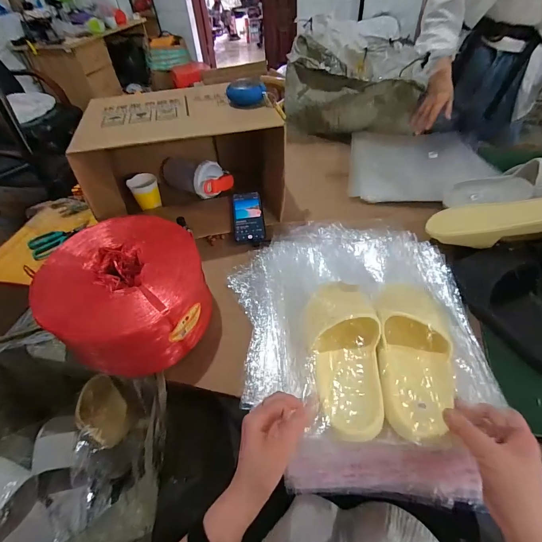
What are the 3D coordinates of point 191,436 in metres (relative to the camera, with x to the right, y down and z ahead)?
(-0.153, 0.318, 0.584)

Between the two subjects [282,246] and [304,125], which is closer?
[282,246]

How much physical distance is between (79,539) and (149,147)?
0.81m

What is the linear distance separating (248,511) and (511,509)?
10.48 inches

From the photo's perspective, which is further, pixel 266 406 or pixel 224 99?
pixel 224 99

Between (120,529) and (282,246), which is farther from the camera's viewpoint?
(282,246)

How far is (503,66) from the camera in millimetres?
899

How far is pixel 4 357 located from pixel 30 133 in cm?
210.1

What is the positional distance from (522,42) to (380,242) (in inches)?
30.51

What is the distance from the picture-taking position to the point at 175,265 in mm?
519

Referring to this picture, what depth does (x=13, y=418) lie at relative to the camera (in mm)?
691

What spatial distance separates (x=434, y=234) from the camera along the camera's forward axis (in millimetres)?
652

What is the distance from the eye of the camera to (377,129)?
1085 mm

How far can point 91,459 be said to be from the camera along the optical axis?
0.54m

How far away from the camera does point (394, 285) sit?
0.57 metres

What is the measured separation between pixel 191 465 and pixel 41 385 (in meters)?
0.45

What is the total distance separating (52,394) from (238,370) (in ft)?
1.87

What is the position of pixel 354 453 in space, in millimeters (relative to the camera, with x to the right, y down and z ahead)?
(108, 237, 393)

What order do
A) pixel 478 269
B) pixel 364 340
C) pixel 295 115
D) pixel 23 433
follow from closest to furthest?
pixel 364 340 → pixel 478 269 → pixel 23 433 → pixel 295 115

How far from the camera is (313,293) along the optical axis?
54.7 centimetres

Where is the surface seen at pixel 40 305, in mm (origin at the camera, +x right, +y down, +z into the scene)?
(-347, 52, 457)

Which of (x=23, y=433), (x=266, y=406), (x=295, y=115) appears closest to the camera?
(x=266, y=406)

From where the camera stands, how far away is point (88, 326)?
51.9 cm
